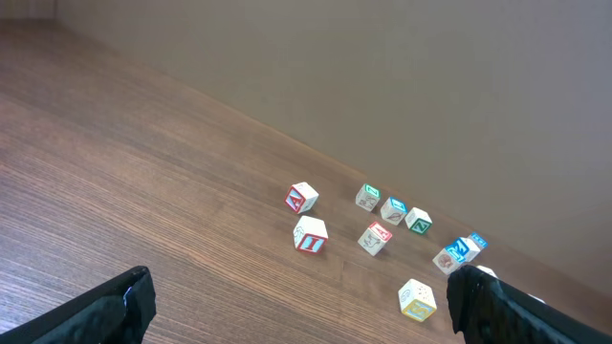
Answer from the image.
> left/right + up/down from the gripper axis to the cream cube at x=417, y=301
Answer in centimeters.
Right by 12.4 centimeters / down by 20.9 centimeters.
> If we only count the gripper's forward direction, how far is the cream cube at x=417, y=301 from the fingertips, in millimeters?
177 millimeters.
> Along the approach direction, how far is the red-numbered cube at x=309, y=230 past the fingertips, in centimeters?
21.9 centimeters.
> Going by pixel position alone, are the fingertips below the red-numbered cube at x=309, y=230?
Yes.
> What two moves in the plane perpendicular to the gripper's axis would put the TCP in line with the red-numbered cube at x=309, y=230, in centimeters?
Right by 0.3 centimeters / down by 14.4 centimeters.
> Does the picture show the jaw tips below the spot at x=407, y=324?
No.
